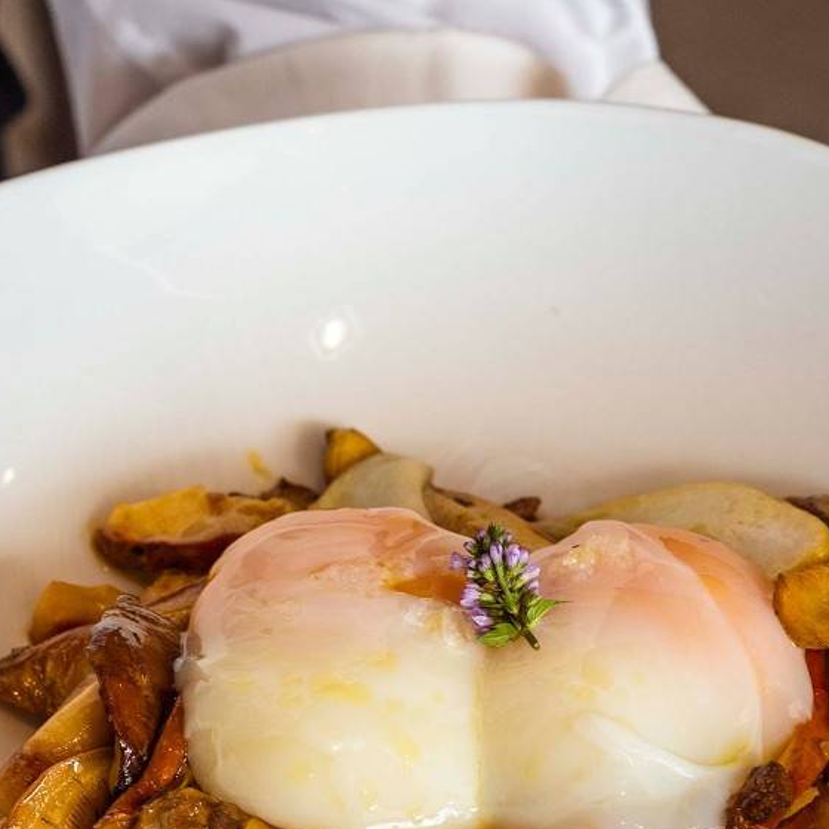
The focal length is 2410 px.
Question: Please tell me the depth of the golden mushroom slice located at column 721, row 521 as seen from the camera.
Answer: roughly 38 cm

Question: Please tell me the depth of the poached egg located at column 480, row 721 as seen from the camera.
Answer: roughly 34 cm

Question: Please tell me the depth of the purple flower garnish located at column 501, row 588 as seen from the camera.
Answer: roughly 33 cm

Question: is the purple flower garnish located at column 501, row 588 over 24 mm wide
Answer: no

